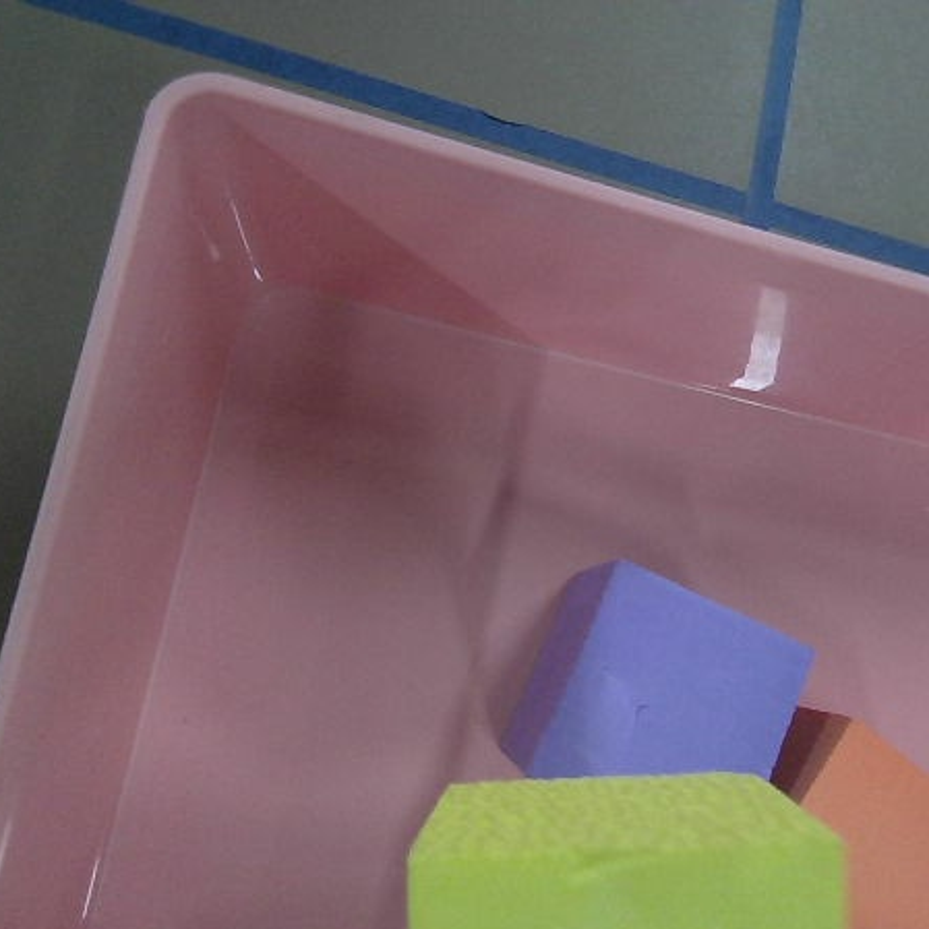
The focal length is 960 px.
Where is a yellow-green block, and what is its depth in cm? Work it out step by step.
Location: (611, 884)
Edge pixels: (408, 883), (845, 883)
Apparent size = 845 − 408 = 437 px
Physical size ≈ 5.1 cm
Distance from the camera = focal length × physical size ÷ apparent size = 960 × 5.1 ÷ 437 = 11.2 cm
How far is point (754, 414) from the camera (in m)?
0.332
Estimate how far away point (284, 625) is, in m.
0.290
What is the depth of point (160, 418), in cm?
24.1
